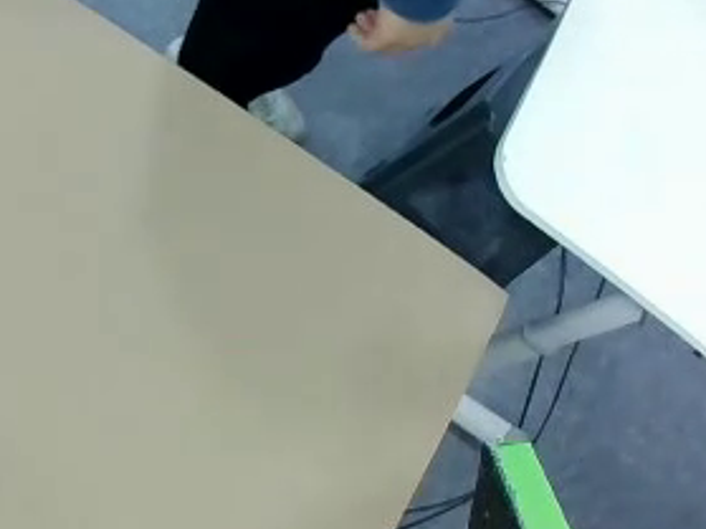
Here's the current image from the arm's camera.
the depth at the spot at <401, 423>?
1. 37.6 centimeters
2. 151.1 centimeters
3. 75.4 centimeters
3
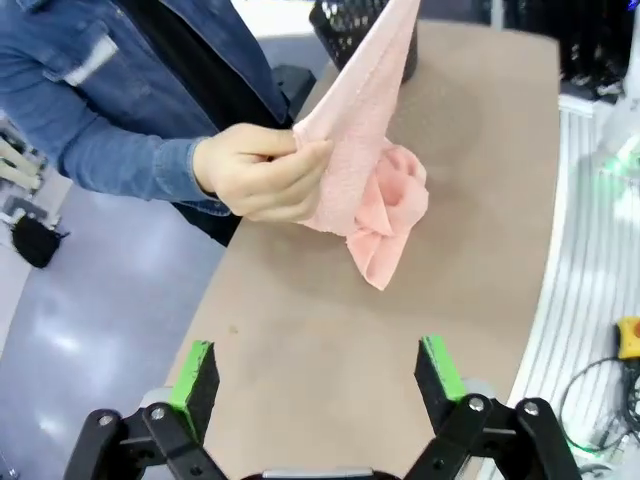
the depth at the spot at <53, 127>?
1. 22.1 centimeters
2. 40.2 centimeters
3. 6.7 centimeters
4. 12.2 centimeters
2
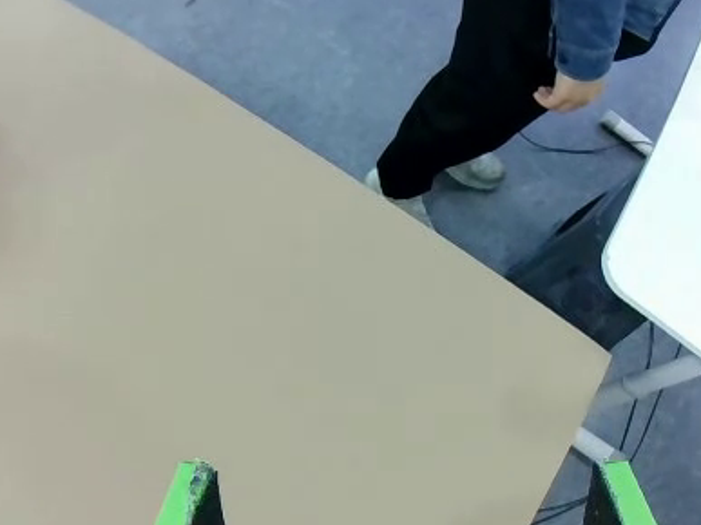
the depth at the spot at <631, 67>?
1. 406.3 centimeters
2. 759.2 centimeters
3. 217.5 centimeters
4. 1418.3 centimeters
3
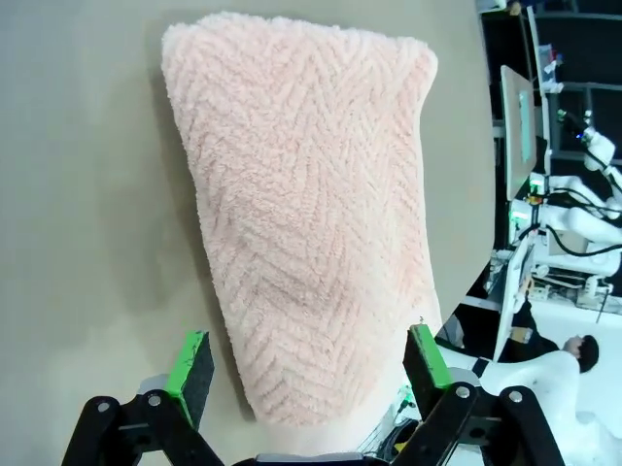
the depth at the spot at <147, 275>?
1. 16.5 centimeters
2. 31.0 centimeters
1
